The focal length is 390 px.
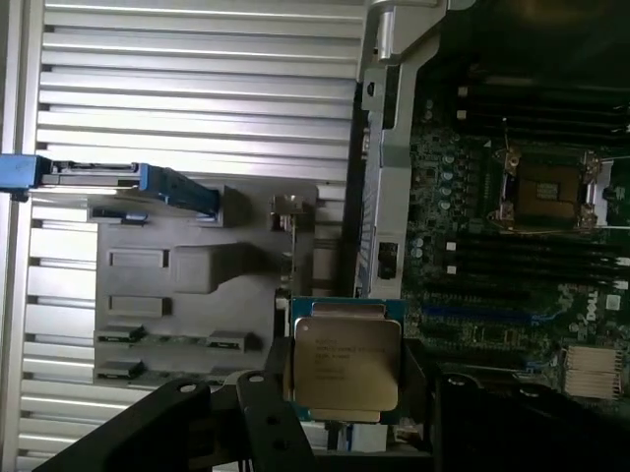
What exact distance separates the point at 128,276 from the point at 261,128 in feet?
0.646

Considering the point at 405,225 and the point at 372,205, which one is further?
the point at 372,205

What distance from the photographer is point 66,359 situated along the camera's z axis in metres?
0.395

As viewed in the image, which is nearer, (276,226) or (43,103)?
(276,226)

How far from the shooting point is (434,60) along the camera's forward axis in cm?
31.8

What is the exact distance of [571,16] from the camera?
240 millimetres

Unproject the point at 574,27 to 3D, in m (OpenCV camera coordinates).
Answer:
(0.172, -0.142, 0.254)

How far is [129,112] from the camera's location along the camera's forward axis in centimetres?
38.9

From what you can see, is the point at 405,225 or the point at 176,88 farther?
the point at 176,88

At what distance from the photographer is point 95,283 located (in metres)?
0.387

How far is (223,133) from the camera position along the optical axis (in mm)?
384

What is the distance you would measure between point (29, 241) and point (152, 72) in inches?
8.50

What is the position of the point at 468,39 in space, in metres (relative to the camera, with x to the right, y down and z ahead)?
(0.113, -0.148, 0.282)

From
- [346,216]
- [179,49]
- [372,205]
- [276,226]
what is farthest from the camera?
[179,49]

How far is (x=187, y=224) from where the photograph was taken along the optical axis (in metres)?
0.380

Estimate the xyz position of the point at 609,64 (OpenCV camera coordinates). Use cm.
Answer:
(23.2, -13.9, 30.1)

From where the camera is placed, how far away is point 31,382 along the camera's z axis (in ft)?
1.307

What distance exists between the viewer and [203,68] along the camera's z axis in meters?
0.384

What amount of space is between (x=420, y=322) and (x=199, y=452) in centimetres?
29.4

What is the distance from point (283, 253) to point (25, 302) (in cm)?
28.1

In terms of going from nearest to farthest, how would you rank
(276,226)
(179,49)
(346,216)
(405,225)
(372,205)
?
(405,225) → (372,205) → (276,226) → (346,216) → (179,49)

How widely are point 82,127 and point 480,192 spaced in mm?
398

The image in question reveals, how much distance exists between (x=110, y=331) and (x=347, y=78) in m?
0.331
